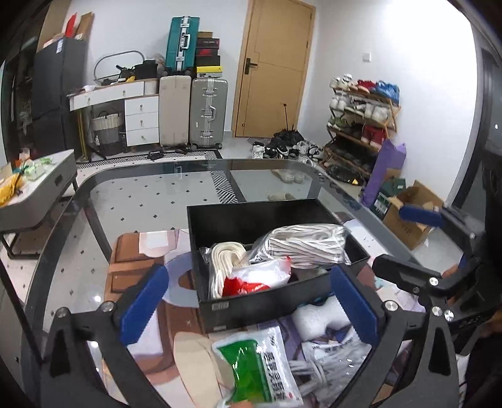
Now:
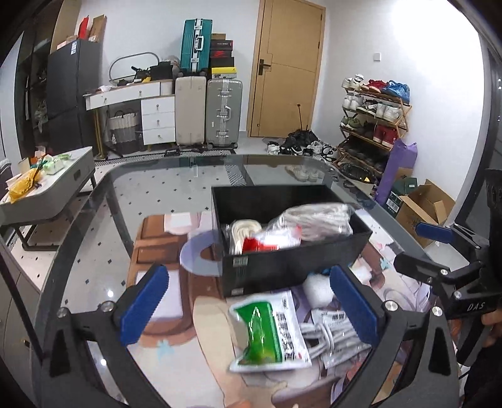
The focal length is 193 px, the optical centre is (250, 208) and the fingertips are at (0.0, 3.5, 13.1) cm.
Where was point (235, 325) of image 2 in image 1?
[219, 363]
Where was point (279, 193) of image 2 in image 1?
[265, 212]
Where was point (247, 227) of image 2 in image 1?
[229, 249]
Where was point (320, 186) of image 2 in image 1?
[310, 201]
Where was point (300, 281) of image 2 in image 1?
[289, 311]
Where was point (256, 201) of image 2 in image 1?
[238, 220]
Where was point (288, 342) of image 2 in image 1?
[277, 382]
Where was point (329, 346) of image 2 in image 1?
[322, 384]
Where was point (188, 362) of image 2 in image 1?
[173, 401]
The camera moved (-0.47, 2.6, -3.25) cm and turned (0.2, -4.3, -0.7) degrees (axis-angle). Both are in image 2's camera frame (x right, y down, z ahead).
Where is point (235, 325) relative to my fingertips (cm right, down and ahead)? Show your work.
Same point in image 1: (219, 363)
Lens distortion: too large to triangulate
Depth by eye: about 17.0 cm
Right of the camera: about -1.5 cm
Down from the camera: about 11.8 cm
From the fingertips = (right, down, depth) - fingertips = (-1.5, 11.8, 17.0) - (0.0, 3.5, 13.1) = (-1.5, 8.3, 3.9) cm
Would closing now pinch that exact spot? no
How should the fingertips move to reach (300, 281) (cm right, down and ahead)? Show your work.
Same point in image 1: (289, 311)
Lens distortion: too large to triangulate
Depth by eye: about 21.1 cm
Right of the camera: about 6.0 cm
Down from the camera: about 8.5 cm
From the fingertips = (right, down, depth) - fingertips = (6.0, 8.5, 21.1) - (0.0, 3.5, 13.1) = (6.0, 5.0, 8.0) cm
Would closing now pinch that exact spot? no
